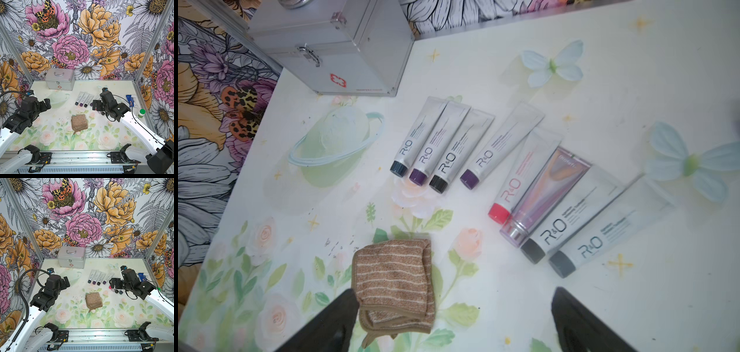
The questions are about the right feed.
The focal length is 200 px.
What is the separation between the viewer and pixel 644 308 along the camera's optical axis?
0.768 ft

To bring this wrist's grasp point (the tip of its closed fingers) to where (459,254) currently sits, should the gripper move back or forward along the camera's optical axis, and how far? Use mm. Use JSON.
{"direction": "forward", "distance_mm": 212}

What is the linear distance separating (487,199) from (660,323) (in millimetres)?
242

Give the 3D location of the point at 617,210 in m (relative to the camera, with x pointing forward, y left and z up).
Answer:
(0.252, -0.209, -0.036)

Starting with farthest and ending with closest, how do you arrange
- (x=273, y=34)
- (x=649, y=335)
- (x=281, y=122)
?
(x=281, y=122), (x=273, y=34), (x=649, y=335)

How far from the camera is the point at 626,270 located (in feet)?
0.813

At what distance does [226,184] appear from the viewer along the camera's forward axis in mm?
550

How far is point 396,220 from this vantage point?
0.352 metres

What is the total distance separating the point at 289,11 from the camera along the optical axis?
0.367m

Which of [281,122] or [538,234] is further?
[281,122]

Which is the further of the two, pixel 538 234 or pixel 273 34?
pixel 273 34

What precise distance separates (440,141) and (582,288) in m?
0.295

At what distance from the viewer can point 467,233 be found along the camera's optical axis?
1.026 ft

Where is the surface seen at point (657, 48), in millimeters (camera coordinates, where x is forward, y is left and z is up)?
(313, -322, 196)

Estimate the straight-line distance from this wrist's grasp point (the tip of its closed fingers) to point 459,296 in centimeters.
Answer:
22.4

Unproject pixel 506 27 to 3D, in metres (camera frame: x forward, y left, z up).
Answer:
(0.415, -0.108, 0.301)

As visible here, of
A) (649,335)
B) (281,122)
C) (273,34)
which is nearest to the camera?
(649,335)

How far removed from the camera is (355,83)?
43.5 cm

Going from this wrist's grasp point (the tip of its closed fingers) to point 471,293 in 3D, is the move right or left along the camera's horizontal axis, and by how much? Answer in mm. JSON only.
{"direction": "right", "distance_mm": 24}

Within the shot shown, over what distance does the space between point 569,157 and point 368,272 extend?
34.7cm

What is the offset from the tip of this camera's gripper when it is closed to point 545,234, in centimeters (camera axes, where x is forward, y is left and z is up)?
(17.3, -12.3, -1.7)

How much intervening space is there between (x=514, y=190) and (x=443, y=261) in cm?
15.1

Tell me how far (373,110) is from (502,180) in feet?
1.086

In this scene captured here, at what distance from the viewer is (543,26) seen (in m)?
0.388

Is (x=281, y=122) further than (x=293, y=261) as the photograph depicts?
Yes

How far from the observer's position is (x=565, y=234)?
0.855 feet

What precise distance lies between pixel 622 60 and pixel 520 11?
217mm
